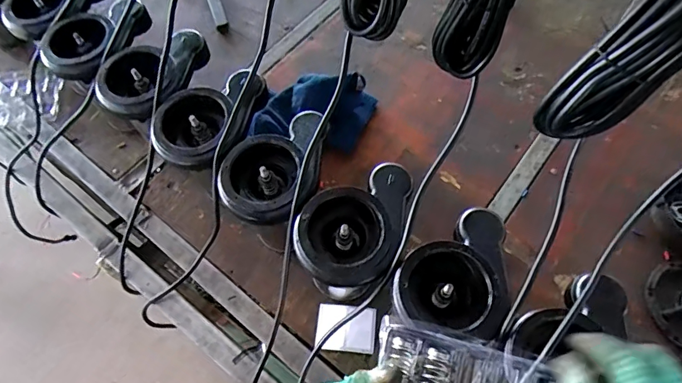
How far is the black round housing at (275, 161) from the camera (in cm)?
56.5
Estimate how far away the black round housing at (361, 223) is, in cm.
52.2
